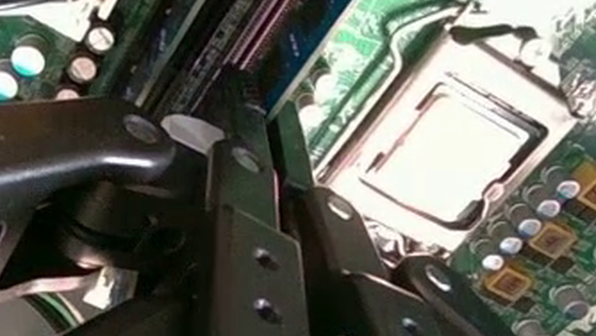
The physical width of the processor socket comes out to 0.054 metres.
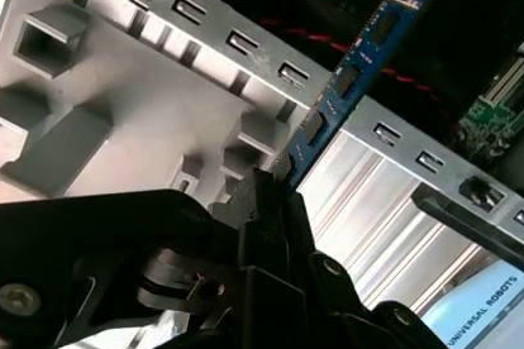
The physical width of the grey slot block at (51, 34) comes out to 0.038 metres.
